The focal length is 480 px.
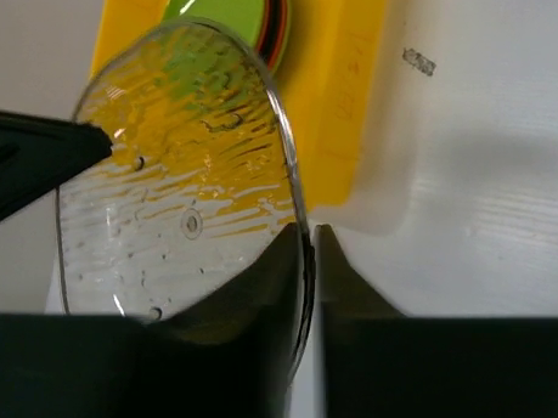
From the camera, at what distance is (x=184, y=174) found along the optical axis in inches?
8.01

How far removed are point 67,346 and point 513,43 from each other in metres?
0.300

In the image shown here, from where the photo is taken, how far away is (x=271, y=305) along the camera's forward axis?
0.085 m

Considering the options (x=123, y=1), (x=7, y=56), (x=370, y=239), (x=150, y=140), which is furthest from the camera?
(x=7, y=56)

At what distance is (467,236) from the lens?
0.279m

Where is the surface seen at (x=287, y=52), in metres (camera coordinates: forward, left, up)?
(0.408, -0.008, 0.136)

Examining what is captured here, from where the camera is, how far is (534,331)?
3.2 centimetres

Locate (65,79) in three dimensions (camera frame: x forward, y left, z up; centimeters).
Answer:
(68.2, 29.7, 18.1)

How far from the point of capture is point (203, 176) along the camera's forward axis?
196mm

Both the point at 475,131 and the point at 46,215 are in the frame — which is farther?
the point at 46,215

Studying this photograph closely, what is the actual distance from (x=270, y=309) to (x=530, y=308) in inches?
8.61

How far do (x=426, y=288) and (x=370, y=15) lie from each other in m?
0.189

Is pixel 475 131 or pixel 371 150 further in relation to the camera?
pixel 371 150

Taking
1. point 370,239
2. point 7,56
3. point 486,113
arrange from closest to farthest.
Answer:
point 486,113 < point 370,239 < point 7,56

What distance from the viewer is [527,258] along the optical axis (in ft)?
0.830

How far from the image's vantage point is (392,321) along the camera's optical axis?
0.034 metres

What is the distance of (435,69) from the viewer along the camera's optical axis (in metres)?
0.305

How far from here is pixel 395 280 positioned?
313mm

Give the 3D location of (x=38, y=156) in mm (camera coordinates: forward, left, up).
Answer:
(215, 103, 23)

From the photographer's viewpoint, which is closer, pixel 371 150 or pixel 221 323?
pixel 221 323

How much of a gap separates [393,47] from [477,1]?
6.5 cm

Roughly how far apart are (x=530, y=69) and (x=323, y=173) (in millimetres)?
140

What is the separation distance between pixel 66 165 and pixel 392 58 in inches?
8.87
